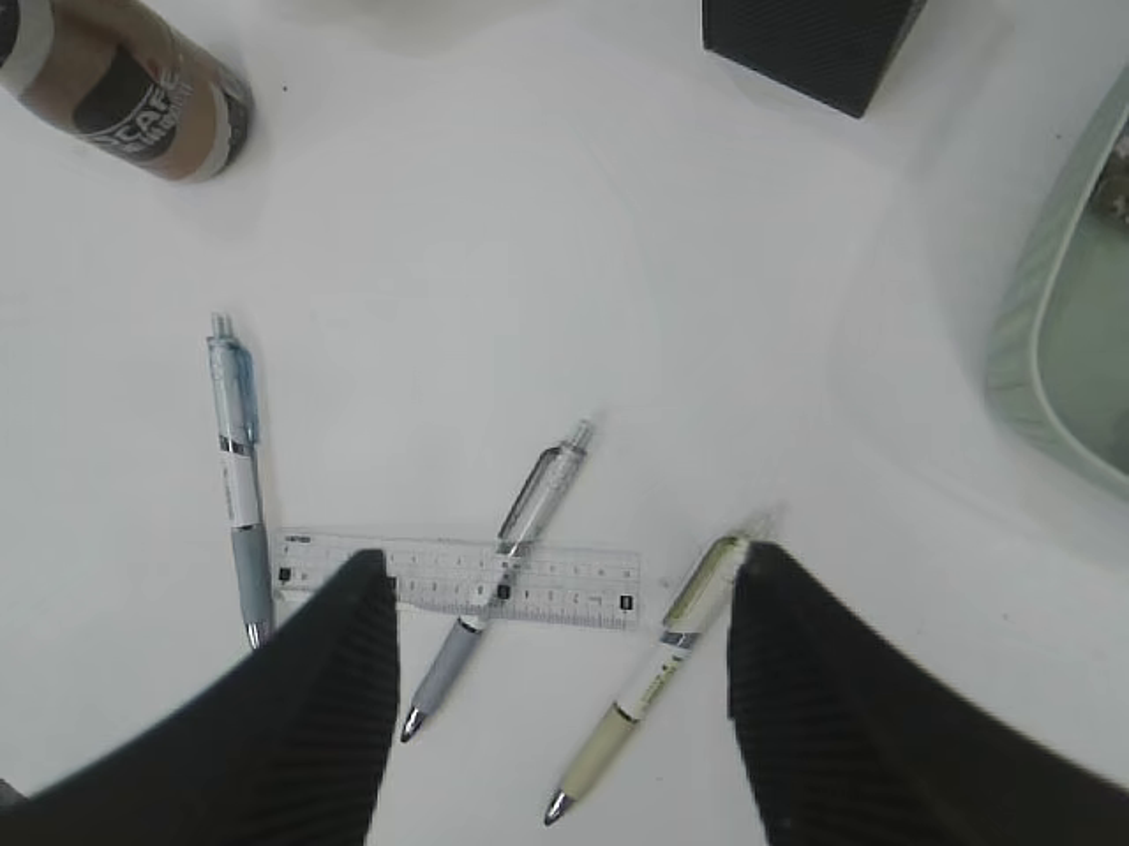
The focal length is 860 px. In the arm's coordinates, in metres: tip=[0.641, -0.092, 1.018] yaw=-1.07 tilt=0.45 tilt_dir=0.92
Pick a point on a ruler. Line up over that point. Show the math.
Ruler: pixel (459, 577)
Where the gripper would land: (659, 444)
Error right in the image ≈ -0.080 m
Error up in the image ≈ -0.054 m
Image right, in the arm's axes = (cos(yaw), sin(yaw)) = (cos(-1.07), sin(-1.07)) = (0.480, -0.877)
Image up, in the arm's axes = (-sin(yaw), cos(yaw)) = (0.877, 0.480)
Move = error right · image right + error up · image up = -0.080 · (0.480, -0.877) + (-0.054) · (0.877, 0.480) = (-0.086, 0.044) m
New position = tip + move = (0.641, -0.092) + (-0.086, 0.044) = (0.555, -0.048) m
Distance to move = √((-0.086)² + 0.044²) = 0.097 m
Already lined up (within 0.02 m)? 0.097 ≥ 0.02, so no
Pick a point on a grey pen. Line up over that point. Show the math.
Grey pen: pixel (496, 573)
Where the gripper would land: (659, 444)
Error right in the image ≈ -0.064 m
Error up in the image ≈ -0.052 m
Image right, in the arm's axes = (cos(yaw), sin(yaw)) = (cos(-1.07), sin(-1.07)) = (0.480, -0.877)
Image up, in the arm's axes = (-sin(yaw), cos(yaw)) = (0.877, 0.480)
Move = error right · image right + error up · image up = -0.064 · (0.480, -0.877) + (-0.052) · (0.877, 0.480) = (-0.076, 0.031) m
New position = tip + move = (0.641, -0.092) + (-0.076, 0.031) = (0.565, -0.061) m
Distance to move = √((-0.076)² + 0.031²) = 0.082 m
Already lined up (within 0.02 m)? 0.082 ≥ 0.02, so no
